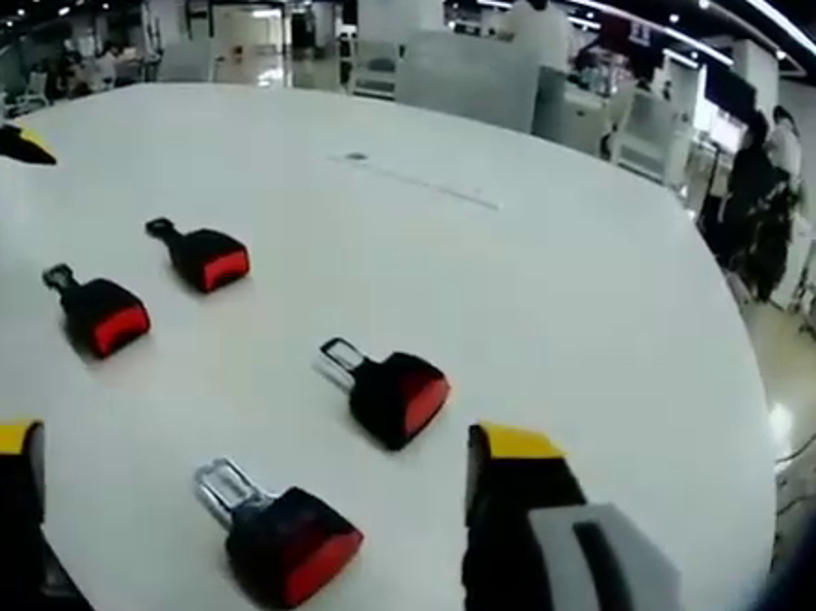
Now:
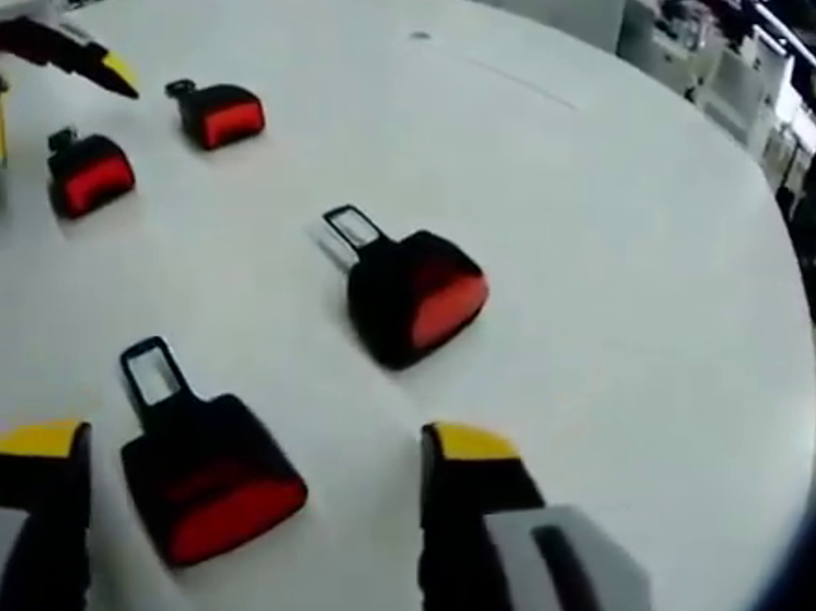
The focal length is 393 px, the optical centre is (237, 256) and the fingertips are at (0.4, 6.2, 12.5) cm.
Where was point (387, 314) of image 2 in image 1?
[383, 414]
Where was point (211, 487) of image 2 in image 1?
[303, 548]
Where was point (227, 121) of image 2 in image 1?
[220, 269]
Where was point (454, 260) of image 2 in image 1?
[423, 370]
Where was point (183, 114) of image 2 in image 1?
[172, 256]
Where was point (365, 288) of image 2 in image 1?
[362, 399]
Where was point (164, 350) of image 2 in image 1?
[231, 466]
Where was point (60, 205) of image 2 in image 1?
[84, 346]
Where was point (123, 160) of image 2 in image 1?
[140, 307]
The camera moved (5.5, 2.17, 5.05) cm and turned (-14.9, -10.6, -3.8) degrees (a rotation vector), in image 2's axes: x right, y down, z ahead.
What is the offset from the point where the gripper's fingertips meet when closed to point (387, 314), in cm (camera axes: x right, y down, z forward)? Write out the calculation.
Match in image 1: (383, 414)
Lens distortion: too large to triangulate
Estimated depth ≈ 14.1 cm
Right of the camera ≈ 5.7 cm
Down from the camera ≈ 2.2 cm
From the fingertips = (right, down, depth) - fingertips = (5.7, 2.2, 14.1) - (0.4, 6.2, 12.5) = (5.3, -4.0, 1.6) cm
If I closed now, would that point be between the fingertips? no
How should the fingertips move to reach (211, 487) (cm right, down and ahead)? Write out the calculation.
Match in image 1: (303, 548)
Lens distortion: too large to triangulate
Estimated depth ≈ 10.1 cm
Right of the camera ≈ -0.8 cm
Down from the camera ≈ 6.8 cm
From the fingertips = (right, down, depth) - fingertips = (-0.8, 6.8, 10.1) - (0.4, 6.2, 12.5) = (-1.2, 0.6, -2.4) cm
If I closed now, would that point be between the fingertips? yes
